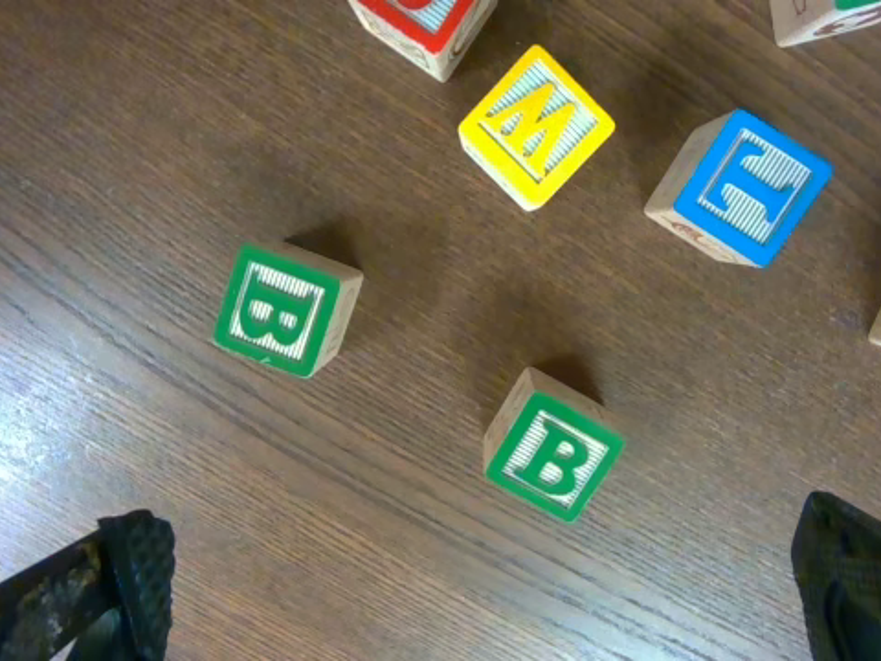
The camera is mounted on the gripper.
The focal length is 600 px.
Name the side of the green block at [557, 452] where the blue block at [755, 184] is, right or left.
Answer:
right
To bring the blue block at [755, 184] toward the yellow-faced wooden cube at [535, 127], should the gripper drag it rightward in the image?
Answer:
no
